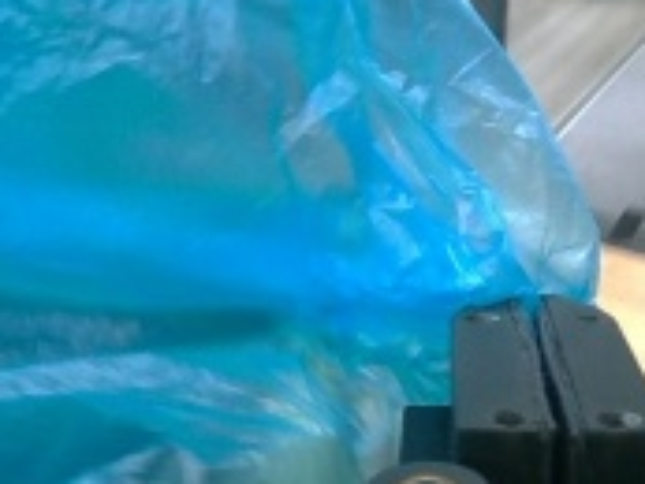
What's the z-distance of point (322, 180) from the camera? [millimeters] Leave out the unit. 129
What's the z-distance of point (512, 459) from the camera? [millimeters] Leave out the unit. 71
What's the z-distance of point (408, 322) from the camera? [millimeters] Leave out the unit. 120
What's the z-distance of point (609, 221) from the camera? [millimeters] Leave out the unit. 1732
What's the z-distance of point (609, 31) from the camera? [millimeters] Leave out the unit. 2744
